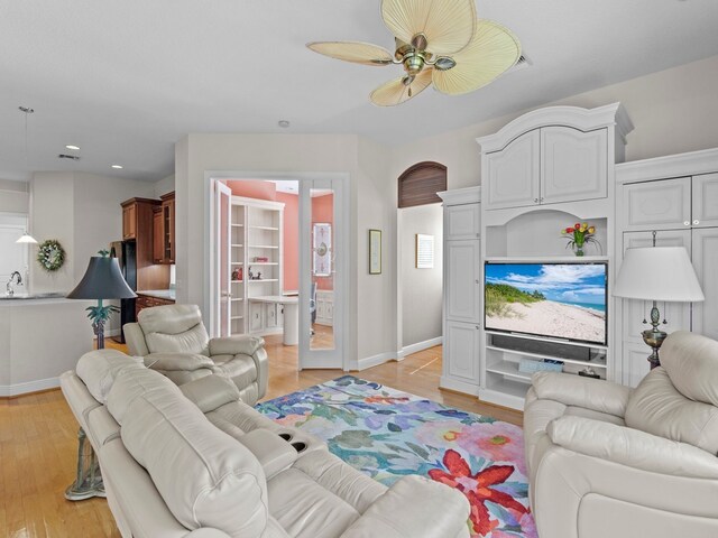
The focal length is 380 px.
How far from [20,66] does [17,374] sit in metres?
2.99

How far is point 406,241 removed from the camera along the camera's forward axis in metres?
5.61

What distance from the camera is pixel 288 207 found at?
24.9 ft

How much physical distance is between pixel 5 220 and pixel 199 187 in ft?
15.9

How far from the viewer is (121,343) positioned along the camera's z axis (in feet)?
21.0

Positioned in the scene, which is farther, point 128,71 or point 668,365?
point 128,71

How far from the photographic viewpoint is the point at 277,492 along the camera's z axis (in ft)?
4.75

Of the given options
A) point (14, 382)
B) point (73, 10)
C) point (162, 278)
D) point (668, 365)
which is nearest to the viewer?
point (668, 365)

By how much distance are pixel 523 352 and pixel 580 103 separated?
2.41 meters

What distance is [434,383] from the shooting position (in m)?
4.28

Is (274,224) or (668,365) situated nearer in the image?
(668,365)

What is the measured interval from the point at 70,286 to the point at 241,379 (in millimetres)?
5103

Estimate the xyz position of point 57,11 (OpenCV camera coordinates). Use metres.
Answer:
(-1.90, -1.62, 2.40)

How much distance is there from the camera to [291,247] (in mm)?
7594

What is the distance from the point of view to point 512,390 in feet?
12.2

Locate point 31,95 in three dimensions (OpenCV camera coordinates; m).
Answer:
(-3.08, -1.63, 3.59)

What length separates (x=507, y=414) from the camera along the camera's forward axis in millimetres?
3447

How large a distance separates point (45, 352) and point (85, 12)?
11.4 ft

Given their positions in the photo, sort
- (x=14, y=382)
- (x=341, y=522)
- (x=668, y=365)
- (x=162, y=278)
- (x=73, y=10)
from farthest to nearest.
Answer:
(x=162, y=278) > (x=14, y=382) > (x=73, y=10) > (x=668, y=365) > (x=341, y=522)

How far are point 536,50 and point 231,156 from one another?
11.3 feet

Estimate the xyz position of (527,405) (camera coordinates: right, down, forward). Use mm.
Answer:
(1084, 875, 2445)

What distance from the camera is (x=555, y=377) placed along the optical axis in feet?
8.16

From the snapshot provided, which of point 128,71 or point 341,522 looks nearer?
point 341,522
